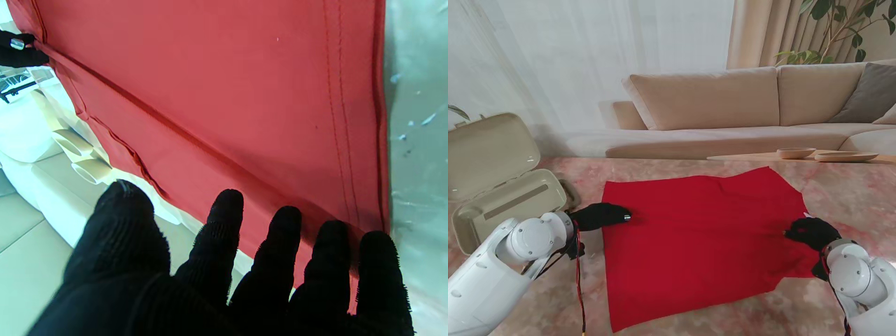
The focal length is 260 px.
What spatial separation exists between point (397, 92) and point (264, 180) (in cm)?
10.2

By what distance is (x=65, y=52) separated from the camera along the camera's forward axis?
35.7 centimetres

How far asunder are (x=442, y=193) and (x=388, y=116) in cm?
4.4

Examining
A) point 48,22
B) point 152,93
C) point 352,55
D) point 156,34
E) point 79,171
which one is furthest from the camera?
point 79,171

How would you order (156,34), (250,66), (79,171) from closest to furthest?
(250,66), (156,34), (79,171)

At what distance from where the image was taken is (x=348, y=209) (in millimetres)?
142

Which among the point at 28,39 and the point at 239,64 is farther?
the point at 28,39

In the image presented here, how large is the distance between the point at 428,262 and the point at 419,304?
1.70 inches

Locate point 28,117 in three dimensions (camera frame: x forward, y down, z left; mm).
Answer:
(822, -156, 609)

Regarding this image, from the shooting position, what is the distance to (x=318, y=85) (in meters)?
0.114

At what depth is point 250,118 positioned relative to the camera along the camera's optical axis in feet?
0.519

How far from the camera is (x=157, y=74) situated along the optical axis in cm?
20.9

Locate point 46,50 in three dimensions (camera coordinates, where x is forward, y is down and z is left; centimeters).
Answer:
(39.4, -17.5, 26.5)

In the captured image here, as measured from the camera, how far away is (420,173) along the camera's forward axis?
4.38 inches

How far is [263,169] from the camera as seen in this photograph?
179 millimetres

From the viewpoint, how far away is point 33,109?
83.8 centimetres

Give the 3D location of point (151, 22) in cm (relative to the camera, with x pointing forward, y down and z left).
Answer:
(17.9, -10.0, 5.0)

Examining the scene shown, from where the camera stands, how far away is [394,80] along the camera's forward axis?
0.098 metres

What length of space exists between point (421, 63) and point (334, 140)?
0.150ft

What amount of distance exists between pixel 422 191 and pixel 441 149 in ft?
0.080

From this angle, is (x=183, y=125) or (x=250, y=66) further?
(x=183, y=125)

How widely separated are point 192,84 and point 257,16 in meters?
0.075

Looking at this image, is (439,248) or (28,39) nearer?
(439,248)
